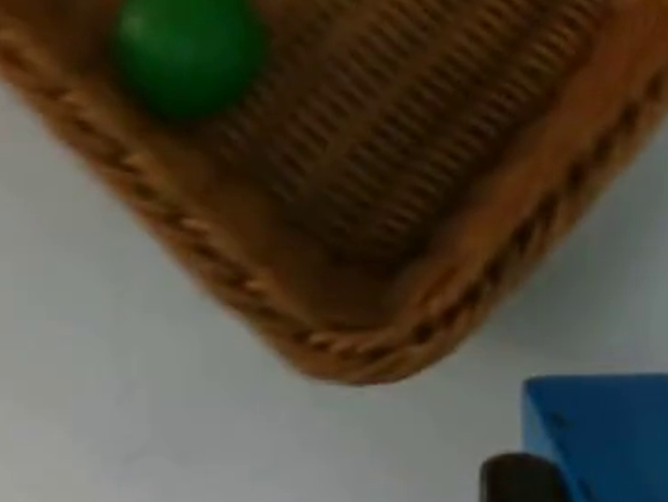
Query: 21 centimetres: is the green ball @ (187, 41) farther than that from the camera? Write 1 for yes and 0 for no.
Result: 1
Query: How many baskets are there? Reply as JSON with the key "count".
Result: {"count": 1}
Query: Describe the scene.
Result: A brown wicker basket with a round green object inside sits on a pale surface. A blue object with flat faces is at the lower right, next to something small and dark at the bottom edge.
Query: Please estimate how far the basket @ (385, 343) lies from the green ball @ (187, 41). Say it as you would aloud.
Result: eleven centimetres
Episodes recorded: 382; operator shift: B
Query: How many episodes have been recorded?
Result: 382 episodes
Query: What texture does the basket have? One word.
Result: Woven
